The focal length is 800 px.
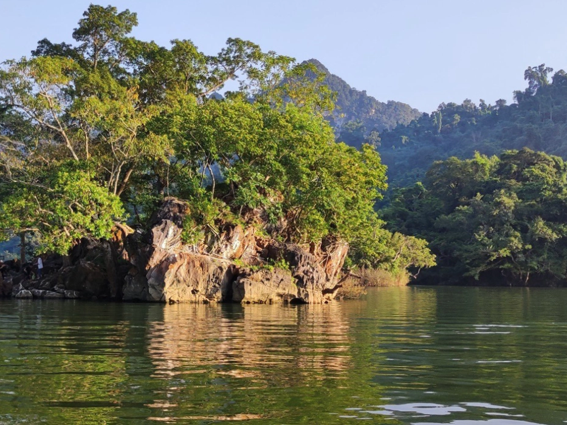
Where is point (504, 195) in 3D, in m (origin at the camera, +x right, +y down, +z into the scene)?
(17.51, -1.34, 66.14)

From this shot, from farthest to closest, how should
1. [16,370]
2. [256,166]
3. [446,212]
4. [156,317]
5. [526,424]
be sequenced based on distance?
[446,212], [256,166], [156,317], [16,370], [526,424]

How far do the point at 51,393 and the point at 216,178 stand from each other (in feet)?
91.6

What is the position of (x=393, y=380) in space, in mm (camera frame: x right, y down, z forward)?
(1270, 1967, 9542)

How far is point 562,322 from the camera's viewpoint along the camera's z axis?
70.8ft

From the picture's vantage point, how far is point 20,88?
29595 mm

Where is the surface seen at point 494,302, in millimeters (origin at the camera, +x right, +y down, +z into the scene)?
(8639, 3699, 34189)

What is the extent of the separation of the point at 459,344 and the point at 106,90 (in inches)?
897

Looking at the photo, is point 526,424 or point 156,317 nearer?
point 526,424

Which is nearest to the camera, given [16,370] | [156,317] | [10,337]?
[16,370]

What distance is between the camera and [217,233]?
105ft

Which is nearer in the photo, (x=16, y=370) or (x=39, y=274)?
(x=16, y=370)

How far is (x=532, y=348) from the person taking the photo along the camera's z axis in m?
14.2

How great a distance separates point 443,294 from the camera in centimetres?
4375

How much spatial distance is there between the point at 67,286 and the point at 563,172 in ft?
170

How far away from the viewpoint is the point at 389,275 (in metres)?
59.7

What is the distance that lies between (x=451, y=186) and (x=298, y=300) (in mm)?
47360

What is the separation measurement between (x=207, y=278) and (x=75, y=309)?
8039 millimetres

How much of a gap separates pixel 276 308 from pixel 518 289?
3228 centimetres

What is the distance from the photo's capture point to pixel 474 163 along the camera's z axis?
7516 cm

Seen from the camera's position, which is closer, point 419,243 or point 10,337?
point 10,337

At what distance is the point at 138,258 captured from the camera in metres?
31.2

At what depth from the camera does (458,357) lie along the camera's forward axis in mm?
12264
